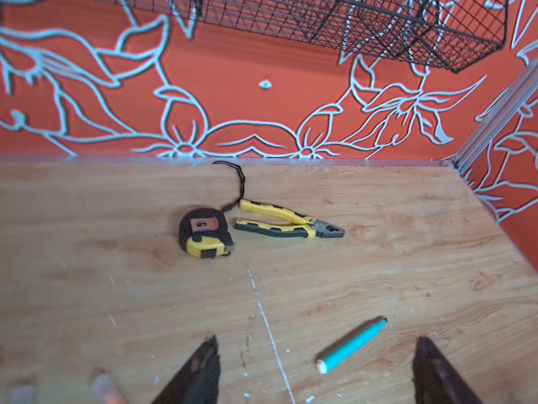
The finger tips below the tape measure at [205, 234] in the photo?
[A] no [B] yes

B

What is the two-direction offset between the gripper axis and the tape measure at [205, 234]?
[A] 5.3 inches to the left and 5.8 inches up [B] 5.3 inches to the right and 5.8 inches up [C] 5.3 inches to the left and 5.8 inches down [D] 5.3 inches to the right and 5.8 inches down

C

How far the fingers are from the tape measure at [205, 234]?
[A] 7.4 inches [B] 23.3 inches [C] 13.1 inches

C

